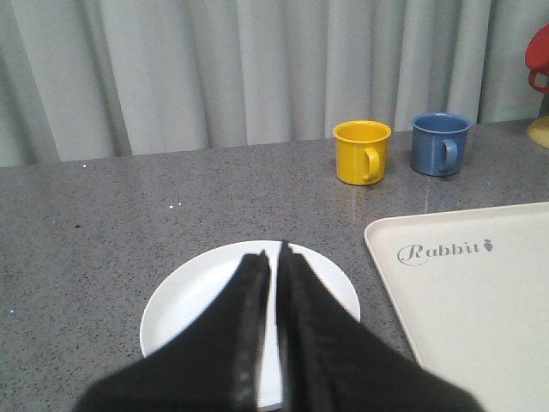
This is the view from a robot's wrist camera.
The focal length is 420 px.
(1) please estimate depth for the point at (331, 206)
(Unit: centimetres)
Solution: 52.7 centimetres
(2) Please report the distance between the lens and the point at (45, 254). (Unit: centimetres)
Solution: 48.0 centimetres
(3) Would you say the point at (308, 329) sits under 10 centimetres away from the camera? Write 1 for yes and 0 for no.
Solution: 1
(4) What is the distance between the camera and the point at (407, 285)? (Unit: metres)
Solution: 0.392 metres
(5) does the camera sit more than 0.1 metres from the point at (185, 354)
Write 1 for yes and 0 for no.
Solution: 0
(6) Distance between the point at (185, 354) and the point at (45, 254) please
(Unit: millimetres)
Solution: 485 millimetres
